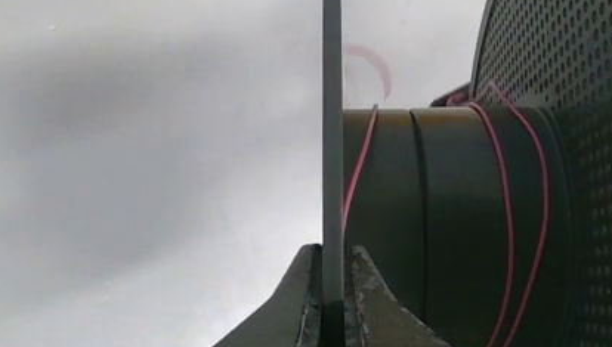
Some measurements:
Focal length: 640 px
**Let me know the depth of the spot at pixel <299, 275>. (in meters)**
The spot at pixel <299, 275> sits about 0.118 m away.

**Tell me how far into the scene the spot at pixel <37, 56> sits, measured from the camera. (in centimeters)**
The spot at pixel <37, 56> sits about 36.7 cm away.

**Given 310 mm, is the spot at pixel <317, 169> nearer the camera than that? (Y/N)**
N

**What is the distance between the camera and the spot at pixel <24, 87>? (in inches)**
14.3 in.

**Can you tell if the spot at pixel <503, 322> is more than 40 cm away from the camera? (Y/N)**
N

